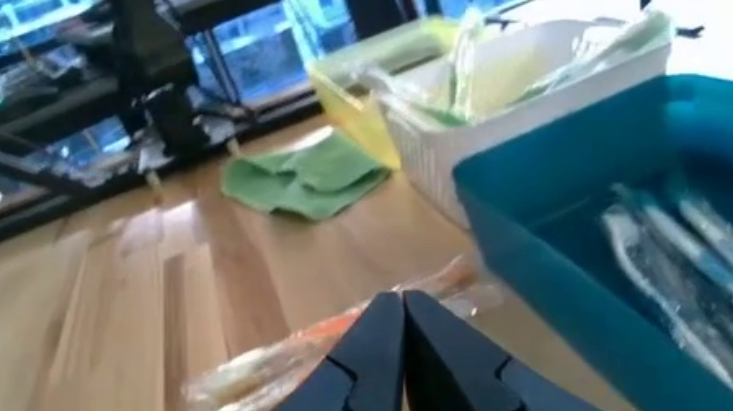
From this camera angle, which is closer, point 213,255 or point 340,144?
point 213,255

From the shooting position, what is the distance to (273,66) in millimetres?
3697

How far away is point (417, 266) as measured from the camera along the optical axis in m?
0.369

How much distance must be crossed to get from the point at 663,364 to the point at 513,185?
0.573ft

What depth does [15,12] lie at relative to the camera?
10.318ft

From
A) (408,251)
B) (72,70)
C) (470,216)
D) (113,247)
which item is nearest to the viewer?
(470,216)

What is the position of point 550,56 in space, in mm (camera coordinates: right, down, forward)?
(167, -135, 482)

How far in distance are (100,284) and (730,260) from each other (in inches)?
18.72

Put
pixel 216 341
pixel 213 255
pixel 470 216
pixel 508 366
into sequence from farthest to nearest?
pixel 213 255, pixel 216 341, pixel 470 216, pixel 508 366

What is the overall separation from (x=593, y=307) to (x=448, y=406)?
179 mm

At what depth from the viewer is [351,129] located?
1.843 ft

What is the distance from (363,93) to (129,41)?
288mm

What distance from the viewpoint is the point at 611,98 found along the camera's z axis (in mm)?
352

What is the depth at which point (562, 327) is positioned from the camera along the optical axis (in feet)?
0.899

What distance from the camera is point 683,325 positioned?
25.7 centimetres

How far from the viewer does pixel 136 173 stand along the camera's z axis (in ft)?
2.162

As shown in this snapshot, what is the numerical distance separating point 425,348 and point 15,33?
391.1 cm

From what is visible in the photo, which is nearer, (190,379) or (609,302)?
(609,302)

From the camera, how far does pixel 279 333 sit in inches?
13.66

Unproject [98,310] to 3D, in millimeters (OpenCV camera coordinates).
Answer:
(-223, 88, 434)

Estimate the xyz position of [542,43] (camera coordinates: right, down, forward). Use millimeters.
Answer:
(159, -146, 480)

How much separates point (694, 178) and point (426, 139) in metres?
0.181
